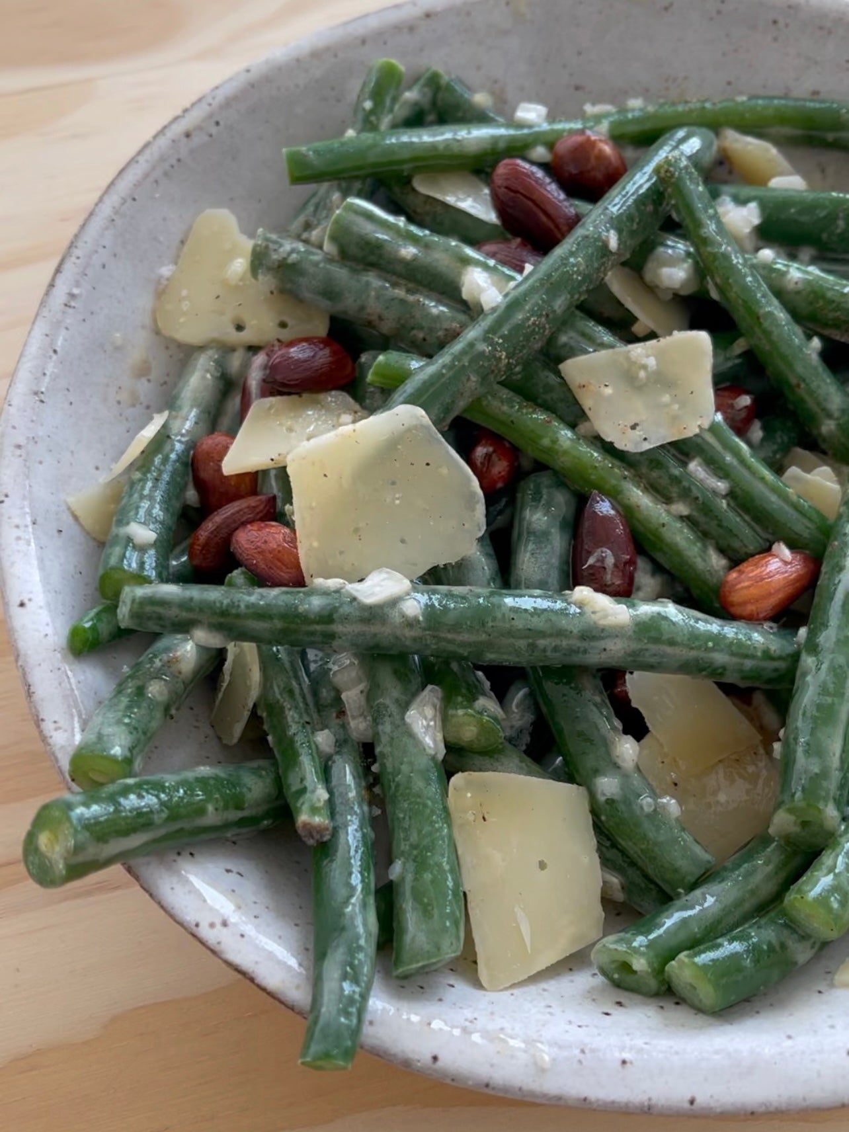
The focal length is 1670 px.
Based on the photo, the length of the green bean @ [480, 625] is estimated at 11.1 cm.
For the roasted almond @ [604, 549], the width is 1.1 cm.
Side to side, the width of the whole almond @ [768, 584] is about 1.1 cm.
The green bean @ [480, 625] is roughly 1.1 cm across.
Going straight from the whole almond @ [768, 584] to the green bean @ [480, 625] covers 5.1 cm.
